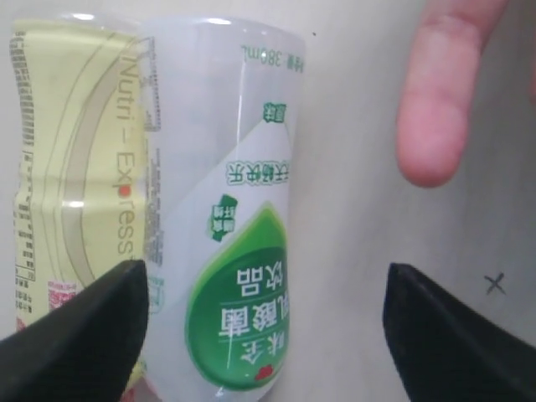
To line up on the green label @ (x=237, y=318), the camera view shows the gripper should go down.
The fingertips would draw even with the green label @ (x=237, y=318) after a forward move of 19 mm.
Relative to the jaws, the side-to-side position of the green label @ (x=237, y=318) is 12 mm to the left.
